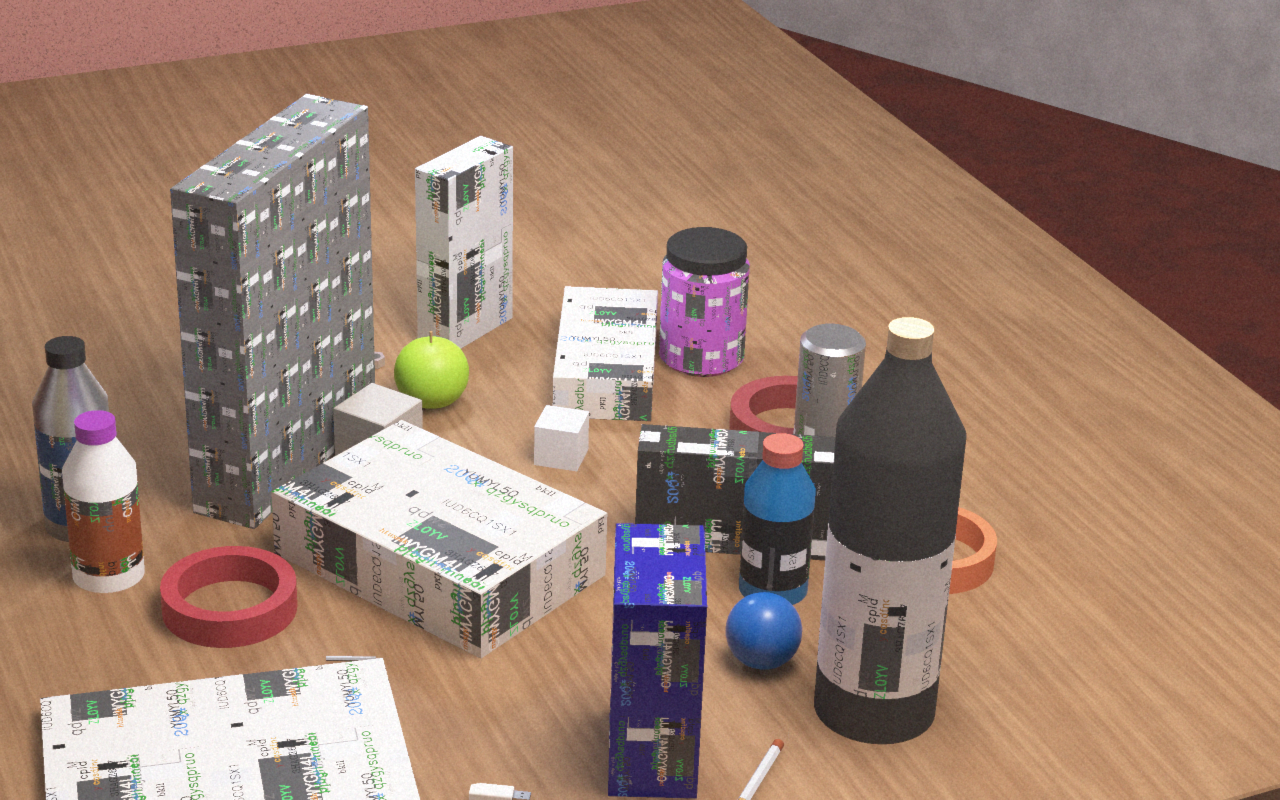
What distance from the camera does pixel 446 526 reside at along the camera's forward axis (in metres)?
1.854

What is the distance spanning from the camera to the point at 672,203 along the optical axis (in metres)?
2.505

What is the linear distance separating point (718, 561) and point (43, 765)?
54.8 cm

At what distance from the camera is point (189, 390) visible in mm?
1909

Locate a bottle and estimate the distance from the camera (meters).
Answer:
(778,522), 1.839 meters

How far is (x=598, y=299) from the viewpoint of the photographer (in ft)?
7.301

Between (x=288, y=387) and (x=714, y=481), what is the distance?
1.145 feet

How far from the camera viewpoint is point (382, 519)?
1860 millimetres

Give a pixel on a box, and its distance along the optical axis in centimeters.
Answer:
[606,353], 213.7 centimeters

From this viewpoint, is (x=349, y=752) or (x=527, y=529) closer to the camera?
(x=349, y=752)

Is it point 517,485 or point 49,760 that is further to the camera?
point 517,485

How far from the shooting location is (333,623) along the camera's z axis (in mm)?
1841

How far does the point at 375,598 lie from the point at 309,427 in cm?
20.3

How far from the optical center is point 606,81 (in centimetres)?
278.4

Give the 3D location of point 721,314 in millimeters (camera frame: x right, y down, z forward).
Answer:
(72, -75, 2155)

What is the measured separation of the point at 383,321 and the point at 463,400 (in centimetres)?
16.5

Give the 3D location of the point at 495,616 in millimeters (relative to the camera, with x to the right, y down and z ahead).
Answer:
(-107, 160, 1803)

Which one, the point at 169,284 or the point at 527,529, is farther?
the point at 169,284

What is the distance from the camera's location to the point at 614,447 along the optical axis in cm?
207.8
